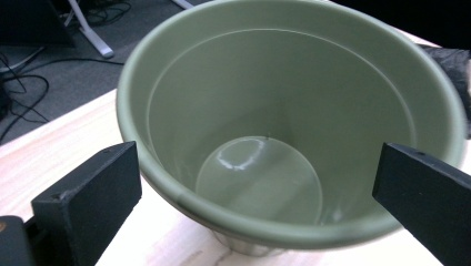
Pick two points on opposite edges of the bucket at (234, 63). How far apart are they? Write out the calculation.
Physical size ≈ 20.2 cm
Edge pixels: (120, 127), (464, 127)
Size in the image = 464 - 120 = 344 px
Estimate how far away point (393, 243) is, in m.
0.282
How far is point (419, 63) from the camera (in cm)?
17.3
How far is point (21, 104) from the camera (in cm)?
130.4
